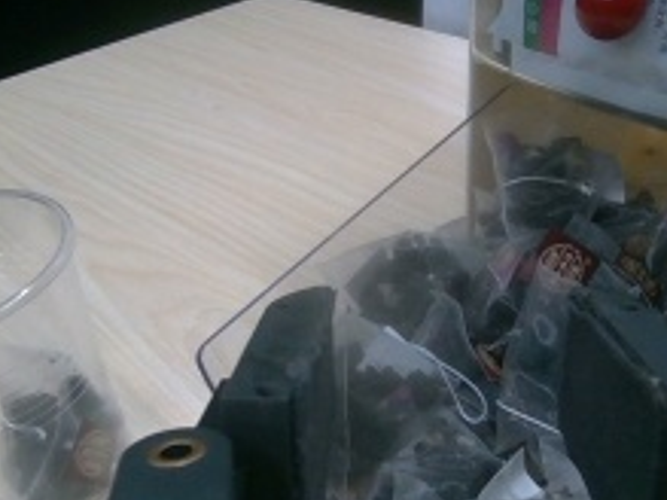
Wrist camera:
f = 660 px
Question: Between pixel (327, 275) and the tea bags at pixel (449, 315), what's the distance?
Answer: 4.0 cm

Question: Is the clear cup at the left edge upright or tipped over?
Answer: Upright

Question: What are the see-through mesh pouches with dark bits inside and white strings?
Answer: Tea bags

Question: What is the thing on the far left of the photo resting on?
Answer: It is resting on a pale wood-grain table.

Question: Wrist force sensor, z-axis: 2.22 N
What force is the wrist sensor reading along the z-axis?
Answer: The wrist sensor reads 2.22 N along the z-axis.

